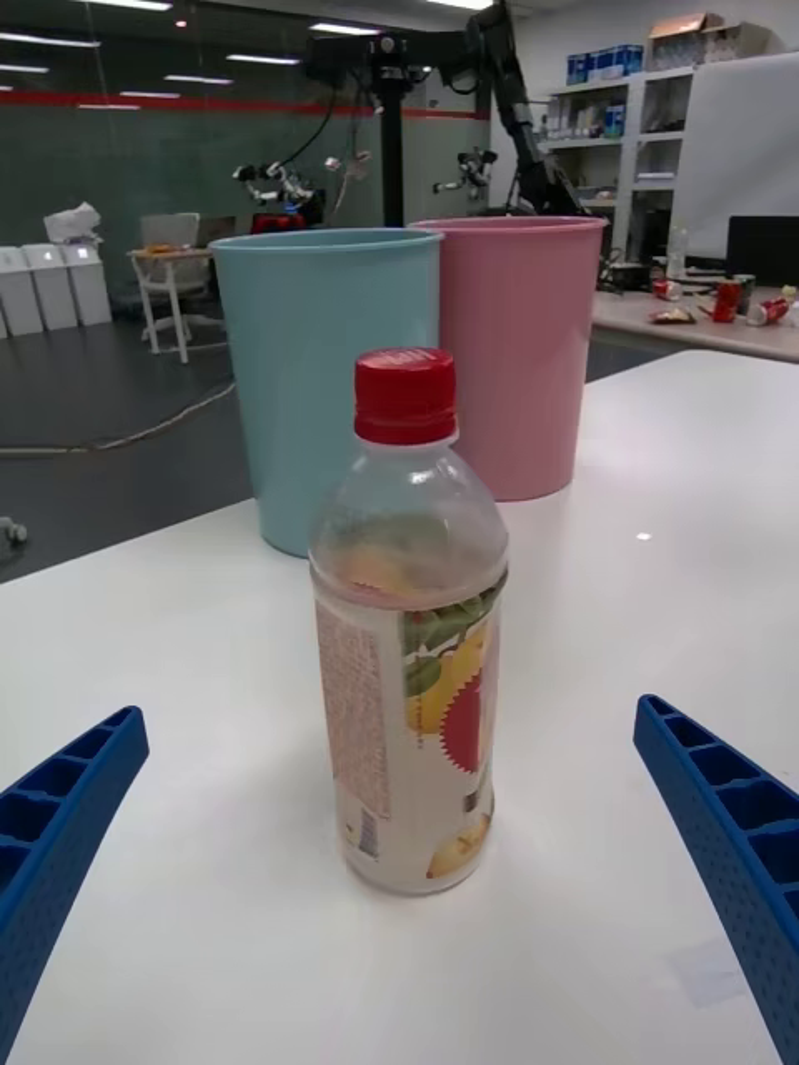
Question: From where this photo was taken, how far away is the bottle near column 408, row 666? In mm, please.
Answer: 210

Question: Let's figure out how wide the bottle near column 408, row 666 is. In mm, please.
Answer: 62

